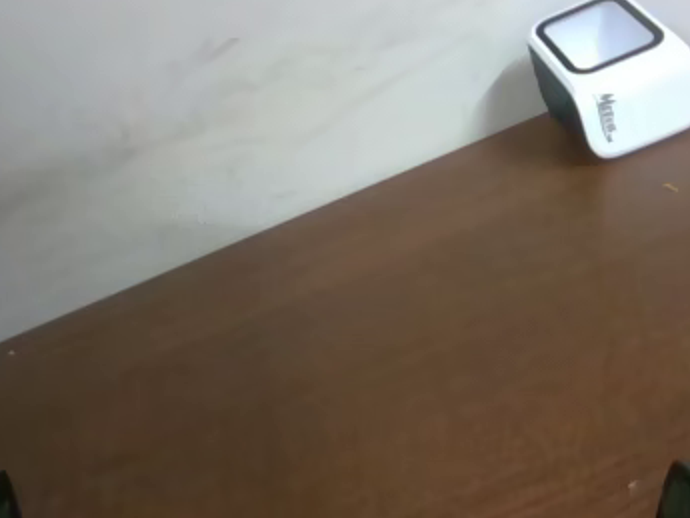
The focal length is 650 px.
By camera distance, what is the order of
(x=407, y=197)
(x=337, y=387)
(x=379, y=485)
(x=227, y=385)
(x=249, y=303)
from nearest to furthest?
1. (x=379, y=485)
2. (x=337, y=387)
3. (x=227, y=385)
4. (x=249, y=303)
5. (x=407, y=197)

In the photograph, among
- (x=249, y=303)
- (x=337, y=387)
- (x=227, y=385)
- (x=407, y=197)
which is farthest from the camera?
(x=407, y=197)

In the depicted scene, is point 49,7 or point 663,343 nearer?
point 663,343

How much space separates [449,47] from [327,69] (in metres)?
0.110

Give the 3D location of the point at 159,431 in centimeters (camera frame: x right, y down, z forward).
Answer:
(-12.3, 11.4, 42.7)

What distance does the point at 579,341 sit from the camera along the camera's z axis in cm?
35.0

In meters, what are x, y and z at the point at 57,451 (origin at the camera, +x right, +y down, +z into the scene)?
(-0.202, 0.135, 0.451)

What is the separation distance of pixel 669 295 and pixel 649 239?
0.059 metres

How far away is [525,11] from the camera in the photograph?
573 mm

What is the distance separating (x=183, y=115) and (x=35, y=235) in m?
0.187

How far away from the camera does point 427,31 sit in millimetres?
571

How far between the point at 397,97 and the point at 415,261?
18.6 cm

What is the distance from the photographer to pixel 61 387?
1.722 ft

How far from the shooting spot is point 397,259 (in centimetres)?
49.6

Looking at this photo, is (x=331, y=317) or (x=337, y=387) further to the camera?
(x=331, y=317)

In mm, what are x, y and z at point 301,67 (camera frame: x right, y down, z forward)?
(-39, -168, 572)

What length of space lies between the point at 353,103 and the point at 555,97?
17.6 cm

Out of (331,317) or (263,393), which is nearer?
(263,393)

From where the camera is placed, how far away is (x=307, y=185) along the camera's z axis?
623mm

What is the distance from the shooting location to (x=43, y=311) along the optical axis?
65.2 centimetres

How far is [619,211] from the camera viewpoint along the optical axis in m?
0.439

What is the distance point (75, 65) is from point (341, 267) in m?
0.284

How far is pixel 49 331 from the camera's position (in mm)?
631
